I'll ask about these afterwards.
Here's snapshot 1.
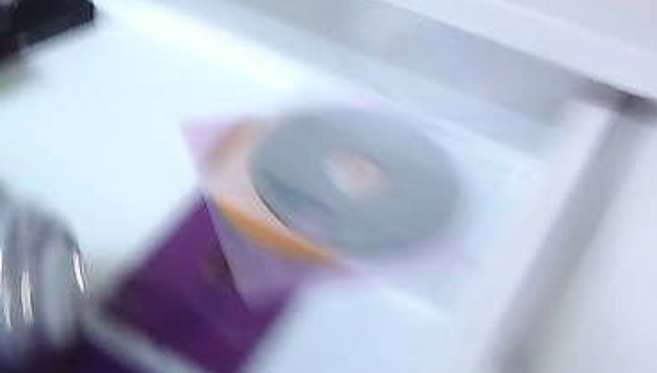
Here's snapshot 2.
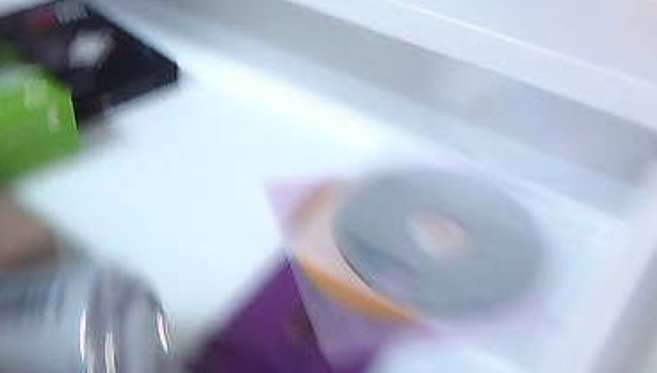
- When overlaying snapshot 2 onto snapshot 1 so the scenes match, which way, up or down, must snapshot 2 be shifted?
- Up
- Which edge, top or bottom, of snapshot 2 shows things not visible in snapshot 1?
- Top
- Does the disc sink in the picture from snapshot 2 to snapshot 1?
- No
